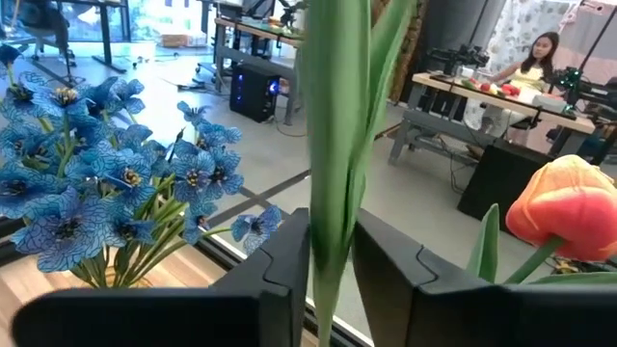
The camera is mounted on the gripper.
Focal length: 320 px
**In a camera coordinate system whose z axis points into the scene, would the green stem at pixel (553, 244) sit at a lower z than the bloom at pixel (196, 222)?**
yes

**From this camera angle, which side of the flower at pixel (564, 207) should you avoid searching to find the bloom at pixel (196, 222): right or left?**
right

**If the bloom at pixel (196, 222) and the flower at pixel (564, 207) swapped places, which way would the bloom at pixel (196, 222) have to move across the image, left or right?**
right

**If the camera's view of one object were obstructed by the other after lining them up, which would be doing the obstructing, the bloom at pixel (196, 222) or the green stem at pixel (553, 244)?**
the green stem

**Suppose the image is mirrored so that its left and right trade places. Is the green stem at pixel (553, 244) then on the left or right side?**
left

